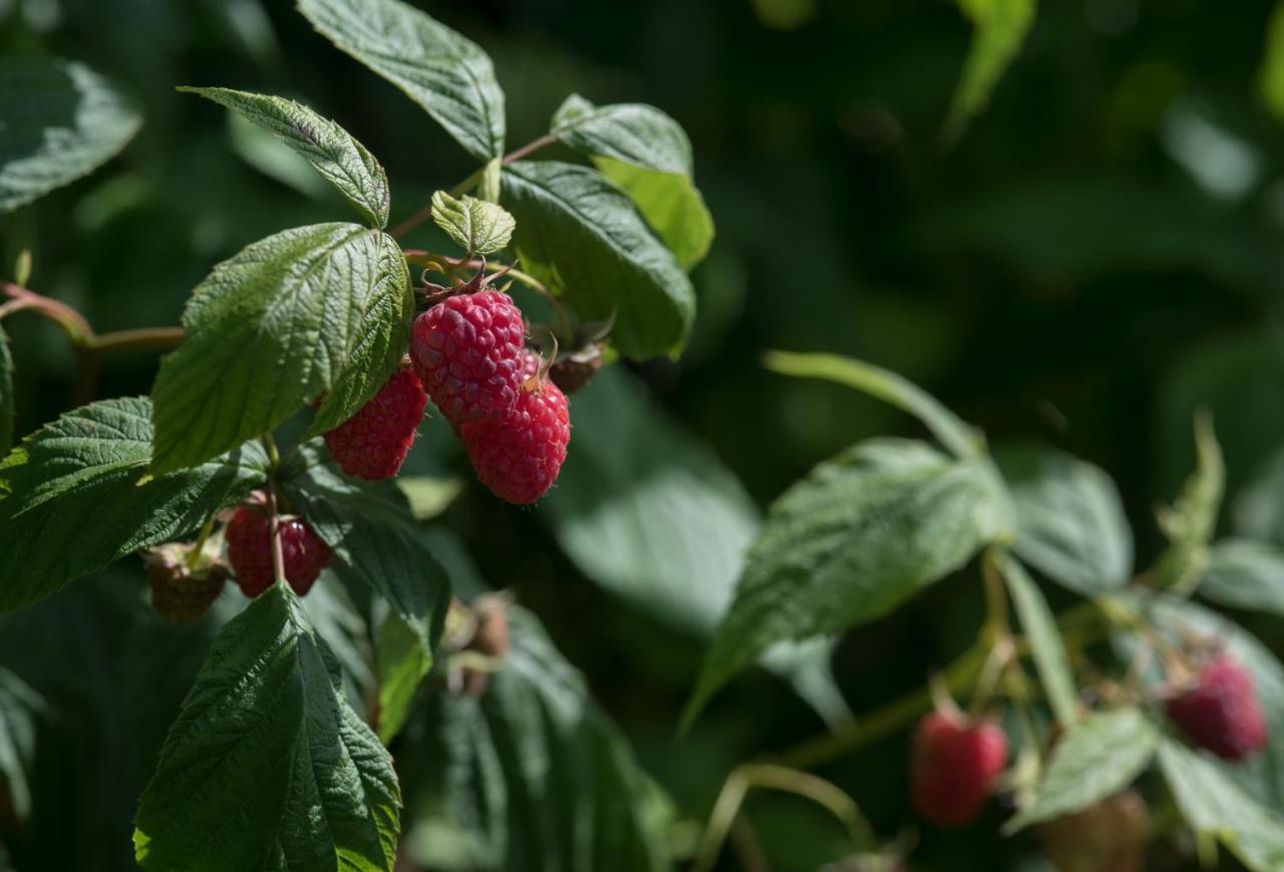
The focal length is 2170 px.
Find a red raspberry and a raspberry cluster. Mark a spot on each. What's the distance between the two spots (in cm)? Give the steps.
Red raspberry: at (470, 354), depth: about 36.8 cm
Raspberry cluster: at (494, 393), depth: about 37.5 cm
Difference in the image plane: about 0.7 cm
Depth difference = 37.5 - 36.8 = 0.7 cm
Straight-line distance = sqrt(difference in the image plane^2 + depth difference^2) = sqrt(0.7^2 + 0.7^2) = 1.0 cm
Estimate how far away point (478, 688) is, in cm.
53.8
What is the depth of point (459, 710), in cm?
54.5
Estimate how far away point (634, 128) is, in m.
0.439
